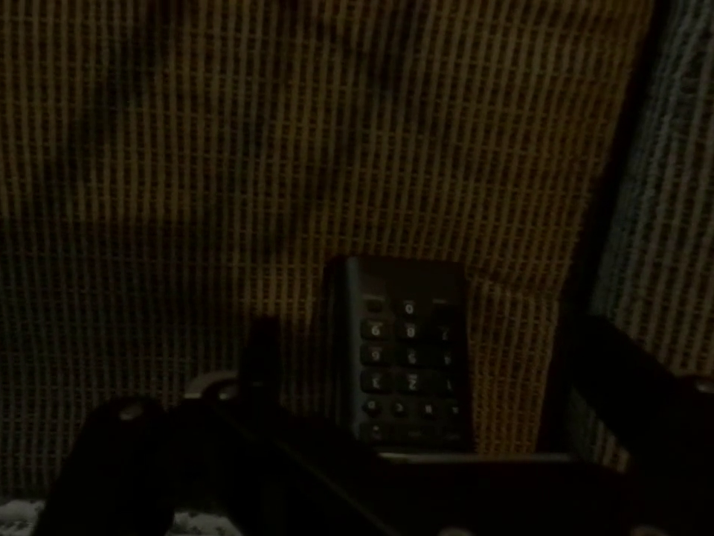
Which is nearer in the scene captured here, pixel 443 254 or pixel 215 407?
pixel 215 407

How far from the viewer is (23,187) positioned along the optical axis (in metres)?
0.207

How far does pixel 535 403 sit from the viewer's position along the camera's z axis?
0.788ft

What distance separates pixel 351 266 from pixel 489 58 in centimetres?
9.1

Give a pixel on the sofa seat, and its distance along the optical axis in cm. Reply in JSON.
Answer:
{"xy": [204, 171], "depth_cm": 20.8}

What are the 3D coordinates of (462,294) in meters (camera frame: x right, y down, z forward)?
(0.040, 0.010, 0.214)

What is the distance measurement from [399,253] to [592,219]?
0.260 ft

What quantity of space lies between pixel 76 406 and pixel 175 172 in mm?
111

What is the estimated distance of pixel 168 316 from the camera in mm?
223

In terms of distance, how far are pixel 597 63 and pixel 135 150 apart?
0.574ft

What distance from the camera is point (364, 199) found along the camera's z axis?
8.39 inches

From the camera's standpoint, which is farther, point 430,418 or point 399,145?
point 399,145

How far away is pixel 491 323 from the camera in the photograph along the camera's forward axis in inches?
9.25

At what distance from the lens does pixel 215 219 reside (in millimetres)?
213

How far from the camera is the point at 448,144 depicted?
20.9 cm

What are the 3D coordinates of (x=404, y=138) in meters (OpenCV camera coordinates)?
(0.018, -0.049, 0.210)

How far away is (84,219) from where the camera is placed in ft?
0.690

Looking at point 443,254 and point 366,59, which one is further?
point 443,254
